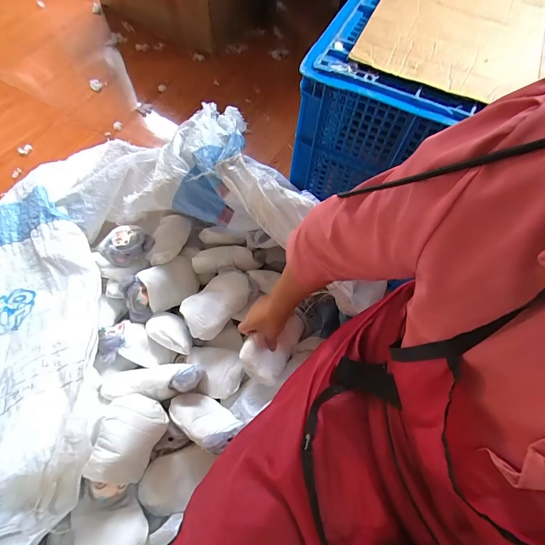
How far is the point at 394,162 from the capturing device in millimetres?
606

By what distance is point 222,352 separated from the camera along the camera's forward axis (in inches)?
29.11

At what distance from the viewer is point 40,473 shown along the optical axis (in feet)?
1.565

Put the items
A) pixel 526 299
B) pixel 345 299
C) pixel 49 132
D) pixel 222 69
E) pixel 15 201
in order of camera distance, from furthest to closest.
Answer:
pixel 222 69, pixel 49 132, pixel 15 201, pixel 345 299, pixel 526 299

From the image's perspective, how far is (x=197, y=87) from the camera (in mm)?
1291

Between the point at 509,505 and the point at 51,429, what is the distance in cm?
59.3

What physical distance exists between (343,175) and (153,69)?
118.1cm

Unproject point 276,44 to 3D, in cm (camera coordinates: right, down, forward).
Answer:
(1.7, -101.5, 142.9)

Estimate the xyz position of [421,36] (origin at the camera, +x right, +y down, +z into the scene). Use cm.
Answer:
(25.5, -40.4, 55.0)

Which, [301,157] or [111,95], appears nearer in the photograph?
[301,157]

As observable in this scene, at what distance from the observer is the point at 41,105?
1.124 metres

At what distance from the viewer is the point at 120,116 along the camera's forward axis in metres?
1.176

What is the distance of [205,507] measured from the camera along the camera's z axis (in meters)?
0.385

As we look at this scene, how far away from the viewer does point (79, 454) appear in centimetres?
49.8

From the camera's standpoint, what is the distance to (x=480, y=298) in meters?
0.205

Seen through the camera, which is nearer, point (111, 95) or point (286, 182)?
point (286, 182)

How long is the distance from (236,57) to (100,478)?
150.3 cm

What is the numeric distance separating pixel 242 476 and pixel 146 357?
0.413m

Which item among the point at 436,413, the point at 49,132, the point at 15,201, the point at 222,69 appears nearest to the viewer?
the point at 436,413

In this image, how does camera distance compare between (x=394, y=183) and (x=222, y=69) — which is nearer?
(x=394, y=183)

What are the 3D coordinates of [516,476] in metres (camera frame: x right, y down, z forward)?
(0.147, 0.123, 0.193)

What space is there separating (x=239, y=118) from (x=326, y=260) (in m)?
0.516

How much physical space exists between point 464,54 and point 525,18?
185 millimetres
